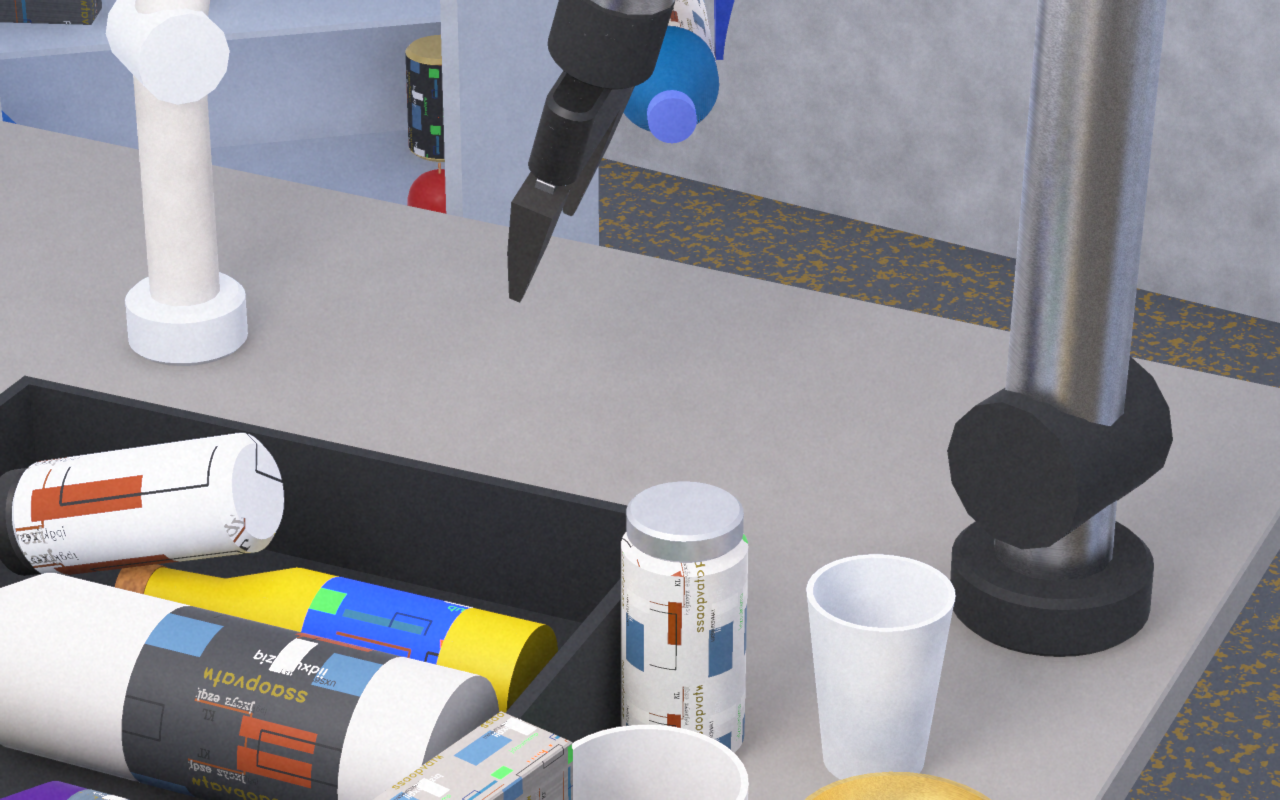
- the cup near 877,660 camera depth: 5.0 feet
- point 1039,575 distance from lens: 5.5 feet
- measured distance the cup near 877,660 to the jar near 685,611: 0.3 feet
- nearest pick (the jar near 685,611, point 317,196): the jar near 685,611
- point 1039,575 ↔ point 98,670 distance: 1.6 feet
- point 1064,430 camera depth: 5.3 feet
- point 102,9 z distance from camera: 9.5 feet
